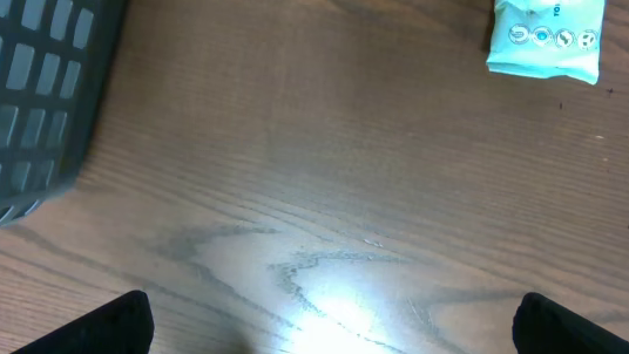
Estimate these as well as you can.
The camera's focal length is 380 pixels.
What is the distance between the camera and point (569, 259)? 0.294 metres.
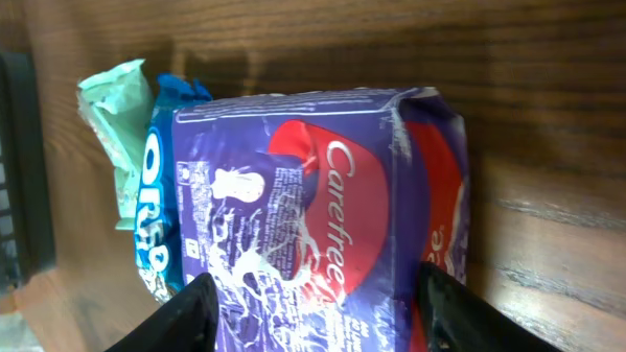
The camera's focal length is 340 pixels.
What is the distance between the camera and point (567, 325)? 0.115 metres.
